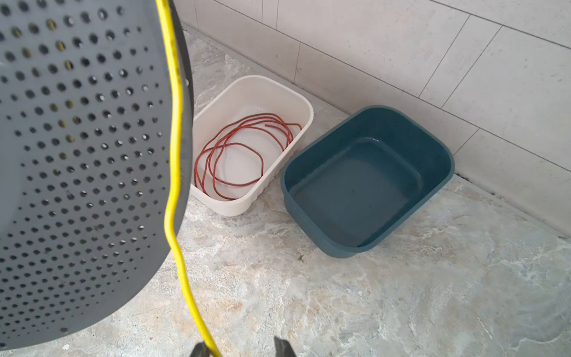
- Where in the image do you see a white bin, and how far from the camera (in cm)?
= [304, 114], 49.1 cm
- For this image, determine the depth of the empty dark blue bin. Measure in cm. Just the number.
= 44.2
- hey which is further back, point [161, 238] or point [367, 49]
= point [367, 49]
